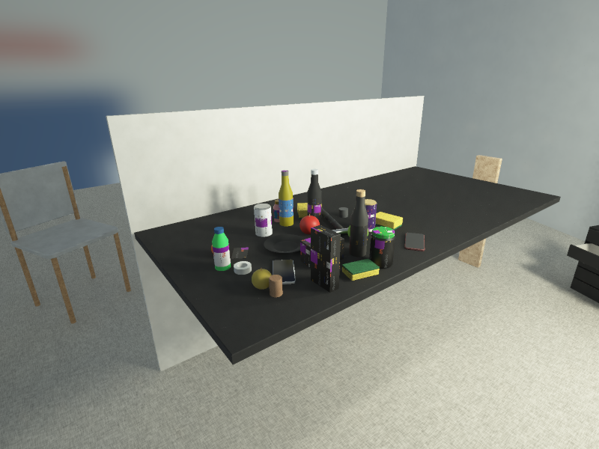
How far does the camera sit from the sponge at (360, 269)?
1.10 meters
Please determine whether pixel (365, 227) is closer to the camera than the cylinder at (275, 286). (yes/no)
no
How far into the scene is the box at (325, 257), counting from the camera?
1.01 meters
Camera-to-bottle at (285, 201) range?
1.47 meters
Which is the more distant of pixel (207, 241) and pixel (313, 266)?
pixel (207, 241)
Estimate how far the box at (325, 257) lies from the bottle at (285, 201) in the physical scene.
0.51 meters
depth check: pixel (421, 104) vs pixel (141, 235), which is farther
pixel (421, 104)
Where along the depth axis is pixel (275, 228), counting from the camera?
1.49 meters
